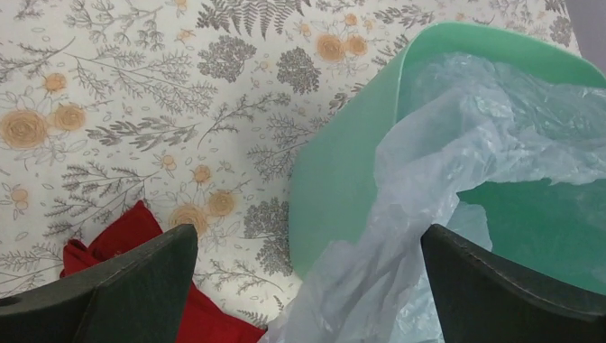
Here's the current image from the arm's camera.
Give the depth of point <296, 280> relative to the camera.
44.5 centimetres.

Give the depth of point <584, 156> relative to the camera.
19.6 centimetres.

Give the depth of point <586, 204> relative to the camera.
28.8 centimetres.

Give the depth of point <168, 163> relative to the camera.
42.4 centimetres.

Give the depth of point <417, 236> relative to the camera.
14.6 centimetres.

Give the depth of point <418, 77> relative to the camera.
23.5 centimetres.

